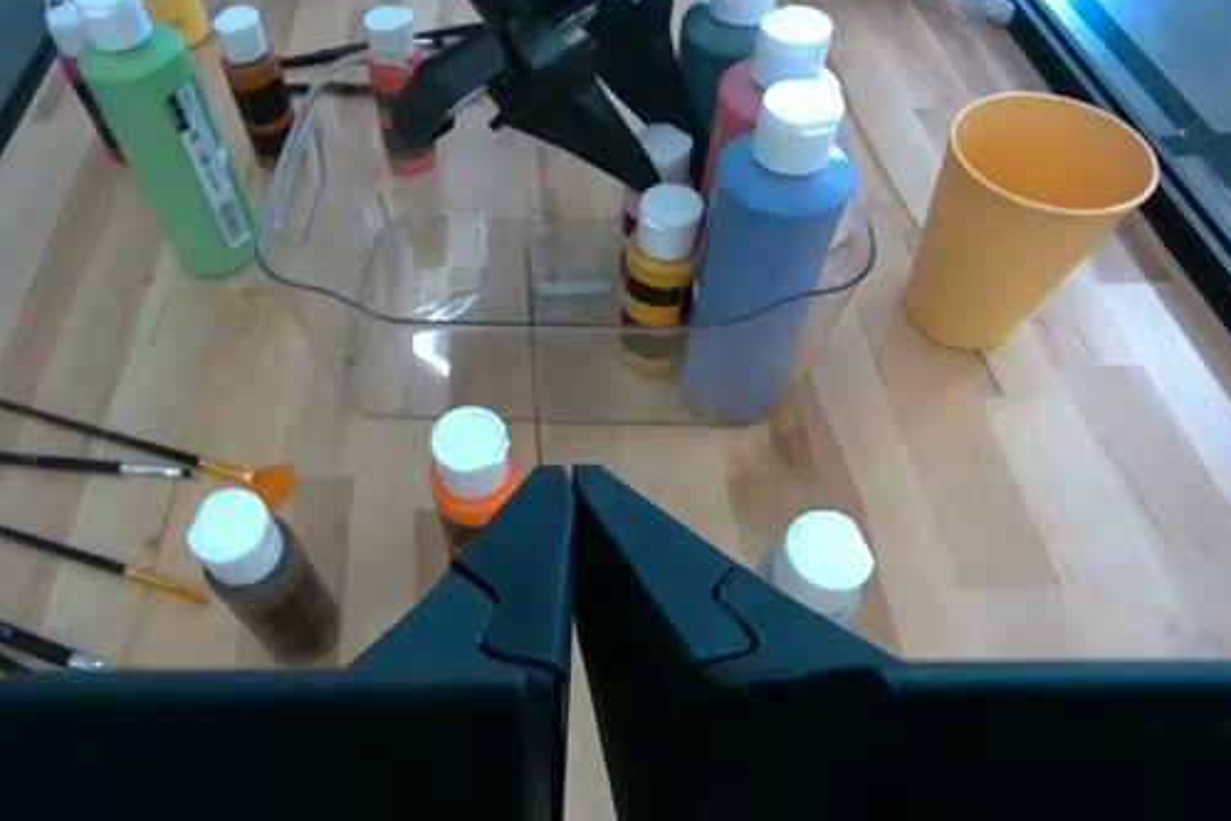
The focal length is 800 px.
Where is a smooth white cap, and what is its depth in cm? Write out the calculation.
Pixel: (233, 535)
Opposite edges: (203, 504), (270, 570)
Span in pixels = √((270 − 203)² + (570 − 504)²) = 94 px
Physical span ≈ 3.1 cm
Distance = focal length × physical span ÷ span in pixels = 800 × 3.1 ÷ 94 = 26.4 cm
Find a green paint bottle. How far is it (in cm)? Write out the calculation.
Pixel: (134, 65)
Opposite edges: (120, 148), (206, 104)
Span in pixels = √((206 − 120)² + (148 − 104)²) = 97 px
Physical span ≈ 4.8 cm
Distance = focal length × physical span ÷ span in pixels = 800 × 4.8 ÷ 97 = 39.6 cm
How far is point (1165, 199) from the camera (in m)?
0.45
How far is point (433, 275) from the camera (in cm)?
46.4
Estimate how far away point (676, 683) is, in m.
0.07
